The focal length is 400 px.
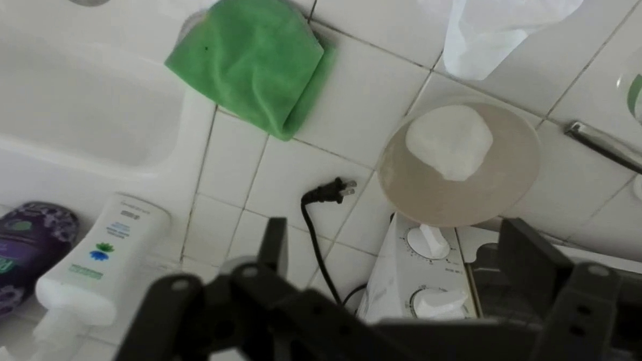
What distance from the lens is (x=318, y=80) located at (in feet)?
1.106

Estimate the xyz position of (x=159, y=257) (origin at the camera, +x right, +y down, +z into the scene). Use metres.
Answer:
(-0.209, 0.100, 0.510)

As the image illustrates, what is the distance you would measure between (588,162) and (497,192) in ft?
0.333

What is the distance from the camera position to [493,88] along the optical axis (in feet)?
1.118

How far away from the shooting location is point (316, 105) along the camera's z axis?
0.369 metres

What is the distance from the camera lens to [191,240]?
489 millimetres

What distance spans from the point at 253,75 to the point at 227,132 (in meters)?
0.082

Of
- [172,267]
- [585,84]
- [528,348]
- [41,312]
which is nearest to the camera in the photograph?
[528,348]

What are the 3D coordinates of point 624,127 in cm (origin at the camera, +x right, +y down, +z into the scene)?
(26.5, -4.6, 34.8)

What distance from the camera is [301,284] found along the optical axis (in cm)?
51.2

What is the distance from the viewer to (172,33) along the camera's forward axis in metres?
0.537

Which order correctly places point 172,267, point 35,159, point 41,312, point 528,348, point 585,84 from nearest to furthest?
point 528,348, point 585,84, point 41,312, point 35,159, point 172,267

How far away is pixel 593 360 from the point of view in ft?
0.241

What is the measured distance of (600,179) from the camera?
38.0 centimetres

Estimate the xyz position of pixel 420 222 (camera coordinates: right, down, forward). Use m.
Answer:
(0.089, 0.038, 0.357)

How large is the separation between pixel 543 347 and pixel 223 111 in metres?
0.349

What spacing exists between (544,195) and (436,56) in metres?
0.185

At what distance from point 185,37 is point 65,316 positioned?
0.266m

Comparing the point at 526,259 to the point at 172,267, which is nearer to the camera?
the point at 526,259

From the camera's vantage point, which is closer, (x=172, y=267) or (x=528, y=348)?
(x=528, y=348)

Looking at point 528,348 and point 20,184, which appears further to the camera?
point 20,184

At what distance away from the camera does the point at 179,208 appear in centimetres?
45.9
